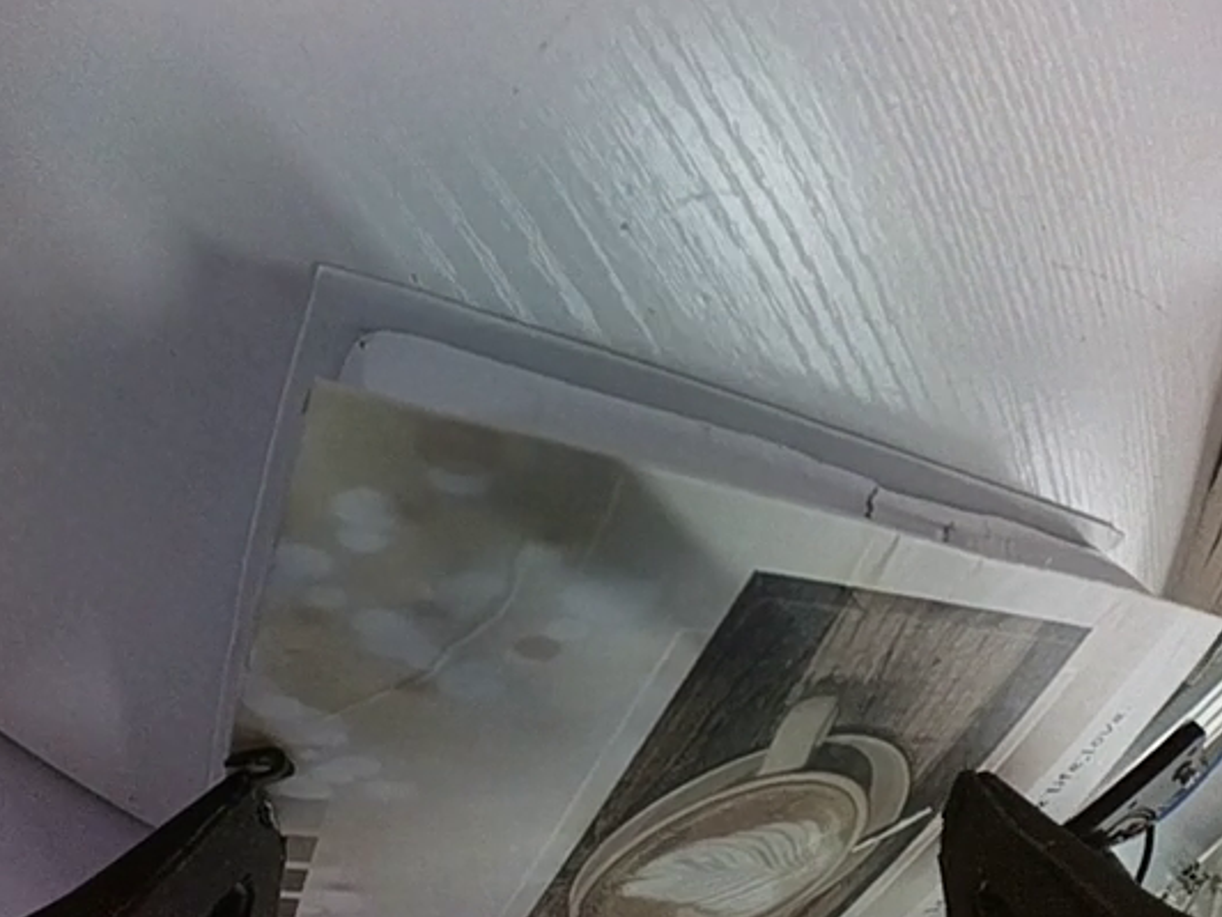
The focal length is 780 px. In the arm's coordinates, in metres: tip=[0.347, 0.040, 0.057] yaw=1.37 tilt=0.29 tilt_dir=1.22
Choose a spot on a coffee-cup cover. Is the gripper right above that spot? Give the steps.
Coffee-cup cover: at (708, 764)
Going straight down, the gripper lands at: (581, 730)
Error right in the picture ≈ 0.022 m
Error up in the picture ≈ -0.017 m
Picture right, in the arm's axes = (cos(yaw), sin(yaw)) = (cos(1.37), sin(1.37)) = (0.199, 0.980)
Picture up, in the arm's axes = (-sin(yaw), cos(yaw)) = (-0.980, 0.199)
Move = error right × picture right + error up × picture up = 0.022 × (0.199, 0.980) + (-0.017) × (-0.980, 0.199) = (0.021, 0.018) m
Target = tip + move = (0.347, 0.040) + (0.021, 0.018) = (0.368, 0.058) m
Length of the move = √(0.021² + 0.018²) = 0.028 m
Lined up (within 0.02 m)? 0.028 ≥ 0.02, so no
